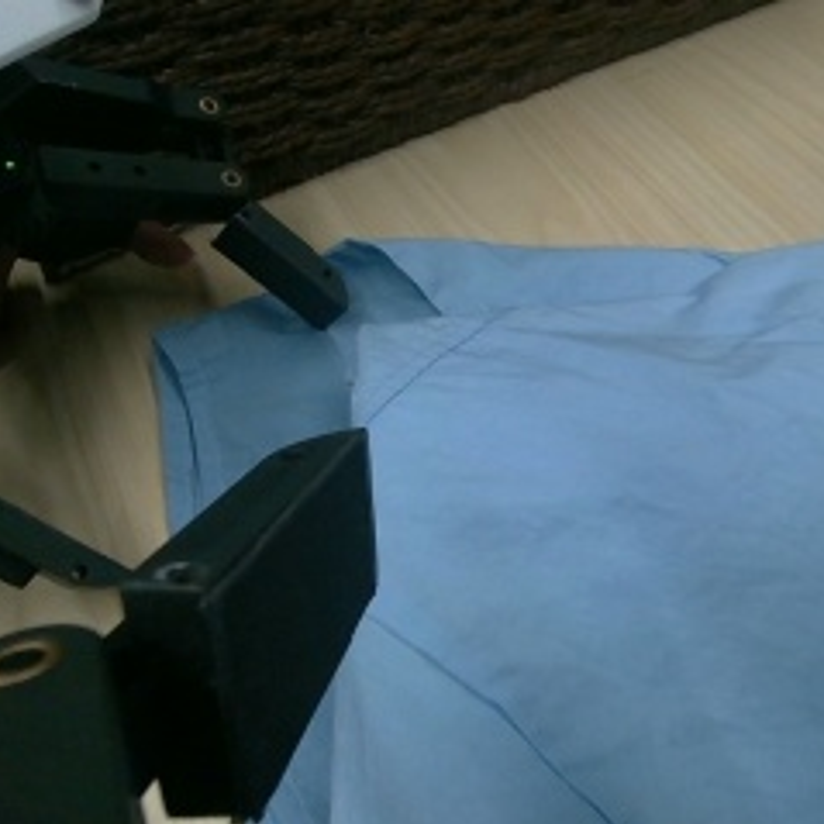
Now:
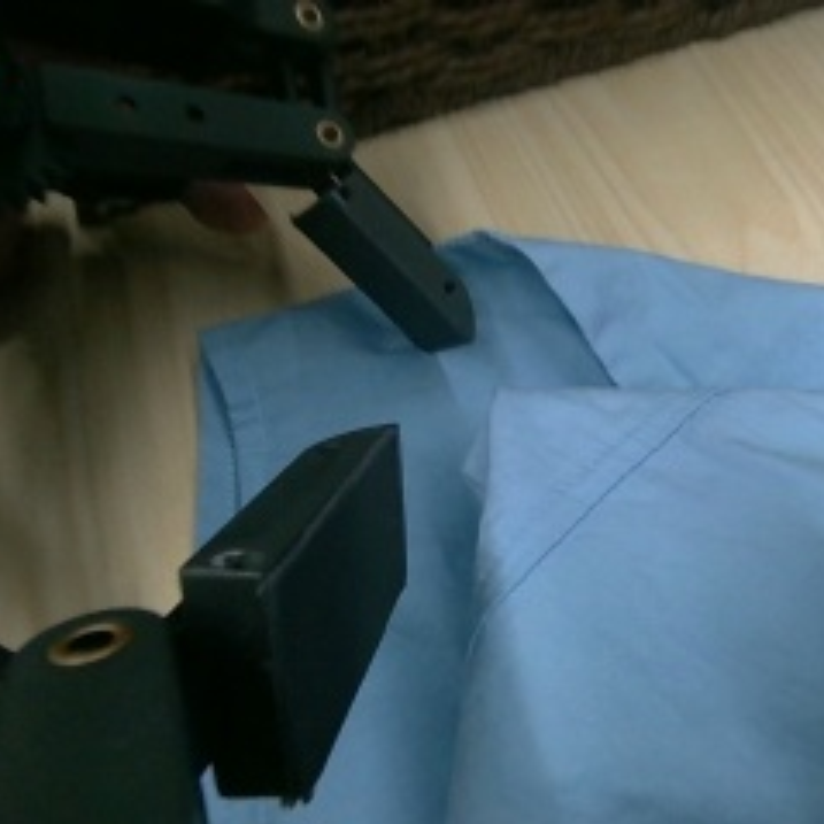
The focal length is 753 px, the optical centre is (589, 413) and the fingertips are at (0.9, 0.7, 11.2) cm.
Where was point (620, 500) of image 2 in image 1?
[440, 365]
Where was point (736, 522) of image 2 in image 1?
[515, 367]
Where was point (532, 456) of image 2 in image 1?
[384, 352]
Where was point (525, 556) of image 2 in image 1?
[379, 400]
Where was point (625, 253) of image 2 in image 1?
[451, 241]
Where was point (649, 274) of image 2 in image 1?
[469, 252]
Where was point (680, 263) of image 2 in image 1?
[493, 245]
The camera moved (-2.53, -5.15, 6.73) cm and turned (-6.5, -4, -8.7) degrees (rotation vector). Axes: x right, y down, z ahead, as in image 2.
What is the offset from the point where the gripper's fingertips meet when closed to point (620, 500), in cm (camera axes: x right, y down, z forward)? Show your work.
Same point in image 1: (440, 365)
Lens distortion: small
Without the rotation = (440, 365) rotated by (6.5, 4, 8.7) degrees = (507, 261)
Disparity in y = 261 - 500 = -239 px
Pixels from centre = 261 - 413 = -152 px
Depth = (focal length * move down - pixels from centre * move ahead) / disparity = (753 * (-5.15) - (-152) * 6.73) / (-239) = (-3877.95 - (-1022.96)) / (-239) = -2854.99 / (-239) = 11.9 cm
Right of the camera = (x - centre x) * depth / focal length = (620 - 589) * 11.9 / 753 = 0.5 cm
Down from the camera = (y - centre y) * depth / focal length = (500 - 413) * 11.9 / 753 = 1.4 cm
From the fingertips = (right, down, depth) - fingertips = (0.5, 1.4, 11.9) - (0.9, 0.7, 11.2) = (-0.4, 0.7, 0.7) cm
Is that point where the fingertips would close? maybe
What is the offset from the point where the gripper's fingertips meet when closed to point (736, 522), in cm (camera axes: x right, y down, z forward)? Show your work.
Same point in image 1: (515, 367)
Lens distortion: small
Without the rotation = (515, 367) rotated by (6.5, 4, 8.7) degrees = (581, 274)
Disparity in y = 274 - 522 = -248 px
Pixels from centre = 274 - 413 = -139 px
Depth = (focal length * move down - pixels from centre * move ahead) / disparity = (753 * (-5.15) - (-139) * 6.73) / (-248) = (-3877.95 - (-935.47)) / (-248) = -2942.48 / (-248) = 11.9 cm
Right of the camera = (x - centre x) * depth / focal length = (736 - 589) * 11.9 / 753 = 2.3 cm
Down from the camera = (y - centre y) * depth / focal length = (522 - 413) * 11.9 / 753 = 1.7 cm
From the fingertips = (right, down, depth) - fingertips = (2.3, 1.7, 11.9) - (0.9, 0.7, 11.2) = (1.4, 1.0, 0.7) cm
Is that point where the fingertips would close? maybe
